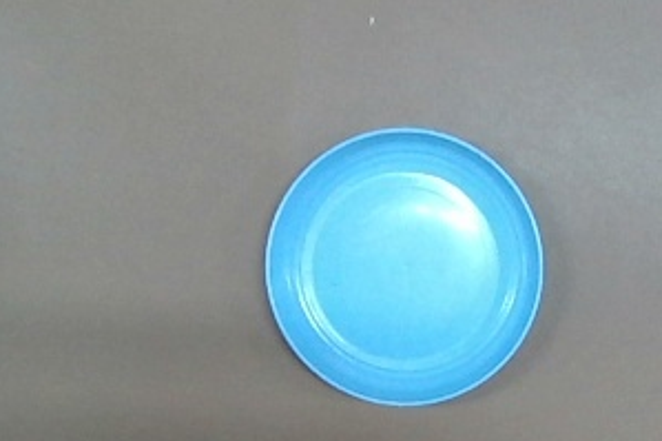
* **estimated width of the blue plate:** 0.196 meters
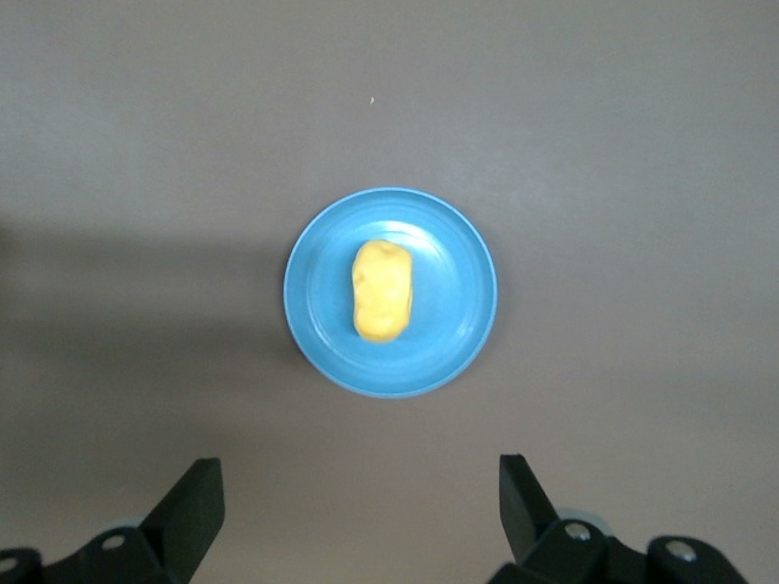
* **estimated width of the yellow potato:** 0.050 meters
